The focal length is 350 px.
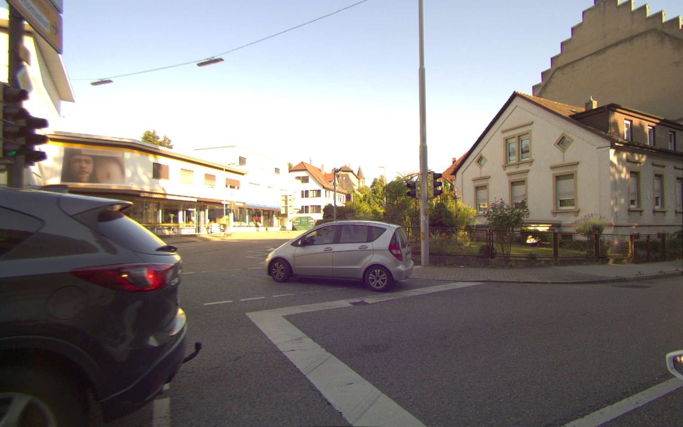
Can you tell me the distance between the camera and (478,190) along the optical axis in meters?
26.5

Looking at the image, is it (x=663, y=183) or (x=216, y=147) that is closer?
(x=663, y=183)

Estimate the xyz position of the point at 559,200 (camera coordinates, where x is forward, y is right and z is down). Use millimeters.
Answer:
(21573, 13289, -952)

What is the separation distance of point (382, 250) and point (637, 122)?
71.8ft

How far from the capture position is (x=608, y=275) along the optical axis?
10503 millimetres

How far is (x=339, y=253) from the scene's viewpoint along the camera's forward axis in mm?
8238

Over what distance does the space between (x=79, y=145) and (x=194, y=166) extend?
971cm

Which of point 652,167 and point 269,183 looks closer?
point 652,167

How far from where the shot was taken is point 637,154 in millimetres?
20237

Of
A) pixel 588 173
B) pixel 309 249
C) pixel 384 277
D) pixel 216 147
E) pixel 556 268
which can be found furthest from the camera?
pixel 216 147

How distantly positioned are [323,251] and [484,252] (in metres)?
6.55

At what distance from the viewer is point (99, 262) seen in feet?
6.72

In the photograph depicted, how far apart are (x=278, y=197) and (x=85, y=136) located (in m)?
25.3

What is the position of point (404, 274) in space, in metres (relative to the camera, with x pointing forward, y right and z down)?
(7.80, 1.36, 1.26)

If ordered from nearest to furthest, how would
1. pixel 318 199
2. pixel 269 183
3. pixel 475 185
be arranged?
pixel 475 185, pixel 269 183, pixel 318 199

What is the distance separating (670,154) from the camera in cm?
2196

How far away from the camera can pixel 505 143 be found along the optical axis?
80.1 ft

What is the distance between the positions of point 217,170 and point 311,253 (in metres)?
32.0

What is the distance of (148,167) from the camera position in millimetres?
28798

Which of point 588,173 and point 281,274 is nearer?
point 281,274

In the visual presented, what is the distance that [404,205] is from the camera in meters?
18.5

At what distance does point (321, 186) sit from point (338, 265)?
201 feet

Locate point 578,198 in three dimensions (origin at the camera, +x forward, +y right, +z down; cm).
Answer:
(1986, 1332, -96)
